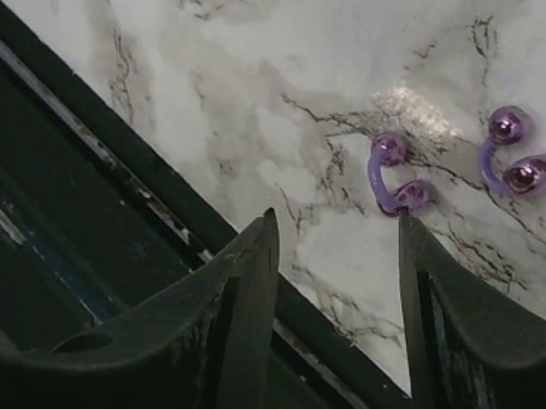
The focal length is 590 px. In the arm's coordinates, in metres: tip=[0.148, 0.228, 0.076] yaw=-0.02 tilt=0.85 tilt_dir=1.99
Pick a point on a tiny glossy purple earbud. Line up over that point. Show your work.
Tiny glossy purple earbud: at (392, 147)
Spot straight below the gripper: (411, 192)
Error right in the image ≈ -0.007 m
Error up in the image ≈ 0.015 m
Image right, in the arm's axes = (cos(yaw), sin(yaw)) = (cos(-0.02), sin(-0.02)) = (1.000, -0.020)
Image up, in the arm's axes = (-sin(yaw), cos(yaw)) = (0.020, 1.000)
Move = error right · image right + error up · image up = -0.007 · (1.000, -0.020) + 0.015 · (0.020, 1.000) = (-0.007, 0.015) m
Target = tip + move = (0.148, 0.228) + (-0.007, 0.015) = (0.141, 0.243) m
Distance to move = √((-0.007)² + 0.015²) = 0.017 m
Lined up before the move (within 0.02 m)? 0.017 < 0.02, so yes
